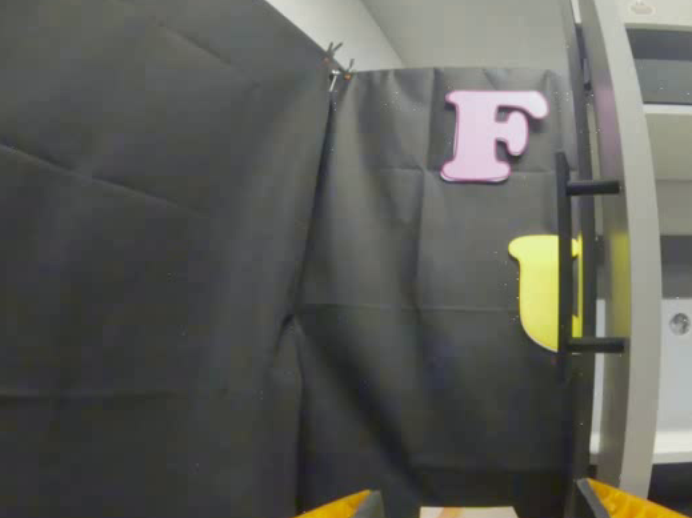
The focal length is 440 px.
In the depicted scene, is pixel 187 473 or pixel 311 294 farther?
pixel 311 294

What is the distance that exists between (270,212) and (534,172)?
0.663 meters

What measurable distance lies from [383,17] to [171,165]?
2.260m

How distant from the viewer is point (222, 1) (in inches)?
33.52

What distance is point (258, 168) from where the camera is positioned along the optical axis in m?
0.994

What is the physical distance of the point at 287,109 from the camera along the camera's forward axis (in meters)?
1.085

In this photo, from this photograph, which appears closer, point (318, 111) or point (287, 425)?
point (287, 425)

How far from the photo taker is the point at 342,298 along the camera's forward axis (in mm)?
1030

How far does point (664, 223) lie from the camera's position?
22.42 inches

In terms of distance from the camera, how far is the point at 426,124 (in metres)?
1.119

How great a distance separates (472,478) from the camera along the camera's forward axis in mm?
831

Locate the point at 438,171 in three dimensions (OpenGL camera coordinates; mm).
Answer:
(231, 262, -1072)

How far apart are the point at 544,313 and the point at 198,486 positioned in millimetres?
842

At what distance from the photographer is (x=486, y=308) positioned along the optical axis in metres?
0.910

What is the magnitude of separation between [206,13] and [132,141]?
415 millimetres

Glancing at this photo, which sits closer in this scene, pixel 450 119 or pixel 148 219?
pixel 148 219

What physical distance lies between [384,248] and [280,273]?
26.3 centimetres

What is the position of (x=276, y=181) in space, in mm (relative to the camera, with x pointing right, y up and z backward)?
(-180, 216, -1045)

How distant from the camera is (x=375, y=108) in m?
1.183

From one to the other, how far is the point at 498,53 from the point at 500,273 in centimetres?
237.7

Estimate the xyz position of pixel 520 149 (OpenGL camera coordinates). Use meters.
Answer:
(0.437, 0.330, -1.005)

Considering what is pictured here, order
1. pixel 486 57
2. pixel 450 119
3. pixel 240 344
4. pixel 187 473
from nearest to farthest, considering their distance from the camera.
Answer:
pixel 187 473 → pixel 240 344 → pixel 450 119 → pixel 486 57

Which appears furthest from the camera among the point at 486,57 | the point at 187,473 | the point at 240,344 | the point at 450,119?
the point at 486,57
